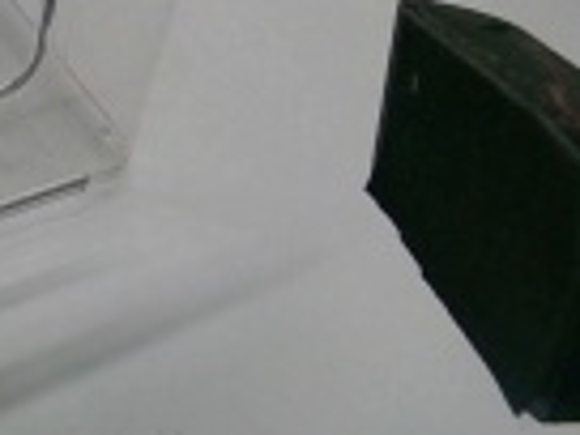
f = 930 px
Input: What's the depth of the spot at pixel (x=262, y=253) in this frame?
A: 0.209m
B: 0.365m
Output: A
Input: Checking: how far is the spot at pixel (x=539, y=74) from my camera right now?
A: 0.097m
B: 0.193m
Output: A
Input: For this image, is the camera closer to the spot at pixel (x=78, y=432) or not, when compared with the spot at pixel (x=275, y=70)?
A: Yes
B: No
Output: A
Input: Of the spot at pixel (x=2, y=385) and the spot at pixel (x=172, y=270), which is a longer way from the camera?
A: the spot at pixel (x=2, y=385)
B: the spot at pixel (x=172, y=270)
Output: B
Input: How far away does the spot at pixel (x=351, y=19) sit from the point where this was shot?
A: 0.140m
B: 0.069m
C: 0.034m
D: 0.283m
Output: D
